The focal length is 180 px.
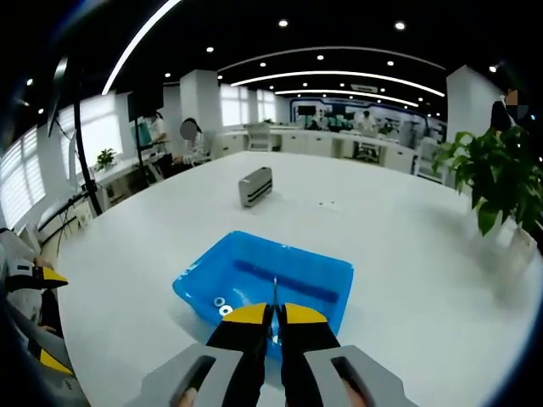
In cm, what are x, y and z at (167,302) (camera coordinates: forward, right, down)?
(19.4, -14.5, 11.7)

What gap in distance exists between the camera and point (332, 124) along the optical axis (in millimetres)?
4603

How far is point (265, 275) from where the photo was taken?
0.776 ft

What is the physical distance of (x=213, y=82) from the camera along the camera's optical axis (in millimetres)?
3185

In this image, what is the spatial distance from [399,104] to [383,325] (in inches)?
237.15

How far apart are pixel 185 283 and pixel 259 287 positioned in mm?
95

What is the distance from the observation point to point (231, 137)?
314.2cm

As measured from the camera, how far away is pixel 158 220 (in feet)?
1.251

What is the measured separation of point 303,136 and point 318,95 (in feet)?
11.714

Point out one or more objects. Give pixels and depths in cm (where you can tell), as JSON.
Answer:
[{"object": "potted plant", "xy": [496, 181]}, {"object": "blue container", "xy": [297, 275], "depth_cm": 21.9}]

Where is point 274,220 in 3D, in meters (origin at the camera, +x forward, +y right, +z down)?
(0.369, 0.001, 0.007)

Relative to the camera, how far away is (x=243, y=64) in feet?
10.526

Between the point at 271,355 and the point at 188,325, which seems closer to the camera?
the point at 271,355

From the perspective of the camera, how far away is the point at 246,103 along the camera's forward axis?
16.482ft

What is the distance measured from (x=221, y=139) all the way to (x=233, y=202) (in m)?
3.337

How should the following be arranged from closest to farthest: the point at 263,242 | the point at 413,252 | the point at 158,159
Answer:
the point at 263,242, the point at 413,252, the point at 158,159

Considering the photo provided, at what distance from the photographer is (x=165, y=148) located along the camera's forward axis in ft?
6.416

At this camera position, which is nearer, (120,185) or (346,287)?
(346,287)
